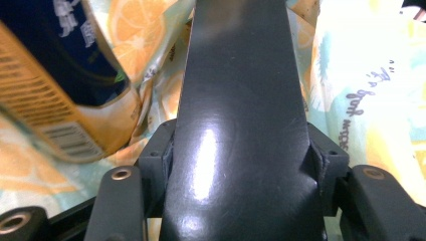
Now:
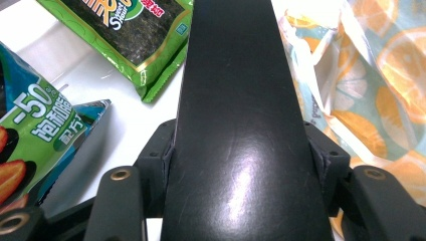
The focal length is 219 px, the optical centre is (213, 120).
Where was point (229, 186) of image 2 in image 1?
moved
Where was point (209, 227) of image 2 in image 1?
moved
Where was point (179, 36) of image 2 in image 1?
out of view
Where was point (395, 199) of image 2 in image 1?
on the gripper
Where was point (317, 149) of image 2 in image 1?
on the gripper
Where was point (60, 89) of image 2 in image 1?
out of view
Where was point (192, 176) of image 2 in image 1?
moved
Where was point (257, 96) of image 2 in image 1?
moved
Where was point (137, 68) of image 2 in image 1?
out of view
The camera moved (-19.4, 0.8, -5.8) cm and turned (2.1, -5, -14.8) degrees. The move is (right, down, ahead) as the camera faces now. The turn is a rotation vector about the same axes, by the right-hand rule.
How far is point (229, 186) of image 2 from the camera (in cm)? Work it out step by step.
Match in image 1: it moved, so can't triangulate
Depth ≈ 7.0 cm
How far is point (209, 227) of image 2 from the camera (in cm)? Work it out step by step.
Match in image 1: it moved, so can't triangulate
Depth ≈ 6.2 cm
